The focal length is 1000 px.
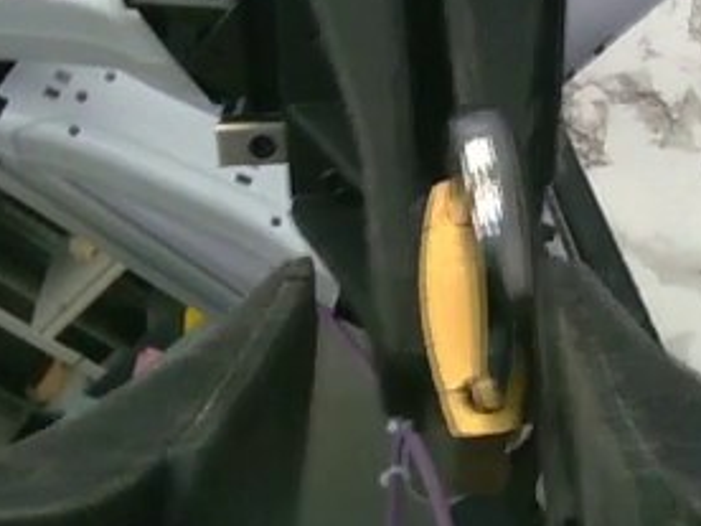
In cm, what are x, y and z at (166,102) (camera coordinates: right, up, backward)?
(-9.1, 8.0, -50.5)

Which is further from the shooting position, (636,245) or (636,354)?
(636,245)

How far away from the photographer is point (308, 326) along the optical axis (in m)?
0.140

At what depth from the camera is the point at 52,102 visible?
0.498 metres

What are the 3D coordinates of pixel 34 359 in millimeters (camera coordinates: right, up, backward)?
(-862, -256, -2918)

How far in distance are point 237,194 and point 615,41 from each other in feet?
1.152

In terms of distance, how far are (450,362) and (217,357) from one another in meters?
0.031

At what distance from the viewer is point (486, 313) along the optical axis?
5.01 inches

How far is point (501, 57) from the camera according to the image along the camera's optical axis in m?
0.168

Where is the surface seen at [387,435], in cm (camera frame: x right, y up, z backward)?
(2.5, -10.9, -65.6)

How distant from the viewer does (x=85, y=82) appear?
50.1 cm

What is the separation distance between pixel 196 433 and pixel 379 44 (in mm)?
96

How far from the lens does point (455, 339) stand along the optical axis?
0.125 m

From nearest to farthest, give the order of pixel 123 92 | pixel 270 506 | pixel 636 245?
pixel 270 506, pixel 123 92, pixel 636 245

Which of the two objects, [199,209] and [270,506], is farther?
[199,209]

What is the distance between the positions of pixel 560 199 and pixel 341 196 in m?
0.468

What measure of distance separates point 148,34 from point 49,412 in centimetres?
271.5

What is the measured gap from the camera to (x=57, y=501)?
6.8 cm

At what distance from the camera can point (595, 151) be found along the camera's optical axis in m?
0.660

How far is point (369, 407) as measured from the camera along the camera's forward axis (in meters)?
0.688

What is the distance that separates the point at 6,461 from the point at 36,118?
43.8 cm

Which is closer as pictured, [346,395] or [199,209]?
[199,209]

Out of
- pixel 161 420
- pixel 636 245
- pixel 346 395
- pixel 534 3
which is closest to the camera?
pixel 161 420
